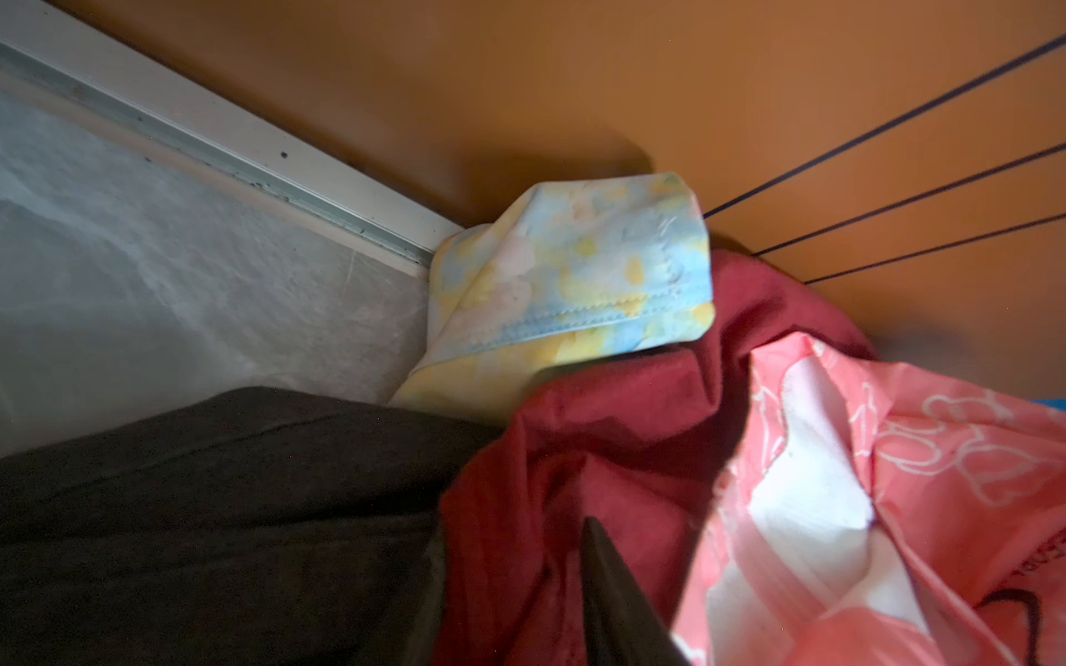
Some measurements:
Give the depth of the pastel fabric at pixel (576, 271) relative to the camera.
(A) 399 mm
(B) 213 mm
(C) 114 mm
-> (C) 114 mm
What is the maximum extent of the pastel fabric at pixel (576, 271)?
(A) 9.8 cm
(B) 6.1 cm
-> (A) 9.8 cm
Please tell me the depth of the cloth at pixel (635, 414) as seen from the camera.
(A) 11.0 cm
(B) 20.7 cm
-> (A) 11.0 cm
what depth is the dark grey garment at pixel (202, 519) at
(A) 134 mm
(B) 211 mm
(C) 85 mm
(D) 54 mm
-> (C) 85 mm
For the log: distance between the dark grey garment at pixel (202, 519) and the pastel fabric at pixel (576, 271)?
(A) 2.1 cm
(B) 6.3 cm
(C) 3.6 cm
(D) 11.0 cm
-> (D) 11.0 cm
